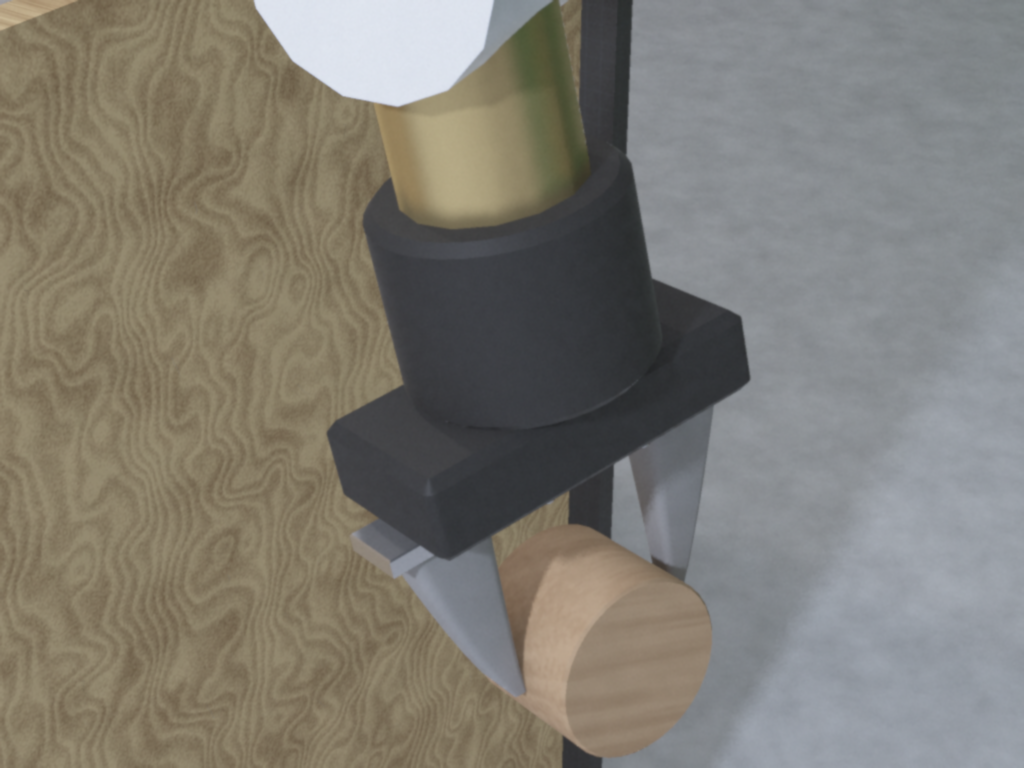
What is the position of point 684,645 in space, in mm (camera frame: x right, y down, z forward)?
(51, 77, 563)

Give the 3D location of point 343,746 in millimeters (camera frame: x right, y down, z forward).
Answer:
(-93, 200, 1055)

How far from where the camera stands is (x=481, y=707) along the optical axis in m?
1.18

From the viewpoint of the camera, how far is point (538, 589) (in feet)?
1.82

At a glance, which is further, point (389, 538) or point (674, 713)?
point (674, 713)

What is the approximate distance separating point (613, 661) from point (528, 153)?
0.522ft

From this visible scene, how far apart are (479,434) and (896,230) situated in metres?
2.23

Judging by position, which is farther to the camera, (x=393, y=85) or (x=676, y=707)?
(x=676, y=707)

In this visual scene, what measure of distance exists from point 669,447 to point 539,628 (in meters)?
0.06

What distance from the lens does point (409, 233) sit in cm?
48.0

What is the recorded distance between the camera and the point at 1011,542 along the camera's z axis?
2026 mm

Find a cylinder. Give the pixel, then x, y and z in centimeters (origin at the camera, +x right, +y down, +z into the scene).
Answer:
(603, 639), at (2.6, 7.2, 54.2)

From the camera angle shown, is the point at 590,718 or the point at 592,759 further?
the point at 592,759

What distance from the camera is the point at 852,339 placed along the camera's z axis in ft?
7.85

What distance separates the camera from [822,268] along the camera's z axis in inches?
100.59

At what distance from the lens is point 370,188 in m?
0.92

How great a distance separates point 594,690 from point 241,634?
0.42m

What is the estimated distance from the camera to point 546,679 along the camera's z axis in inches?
21.44
